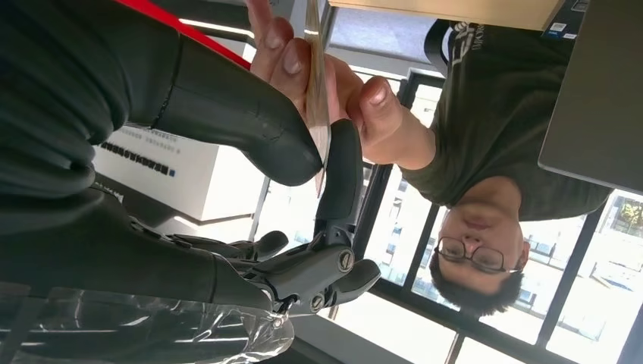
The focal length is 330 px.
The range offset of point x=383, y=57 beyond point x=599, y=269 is 0.69 m.
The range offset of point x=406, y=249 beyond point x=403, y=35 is 0.44 m.
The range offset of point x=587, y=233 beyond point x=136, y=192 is 0.52 m.
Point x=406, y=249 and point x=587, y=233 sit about 1.48 m from each other.
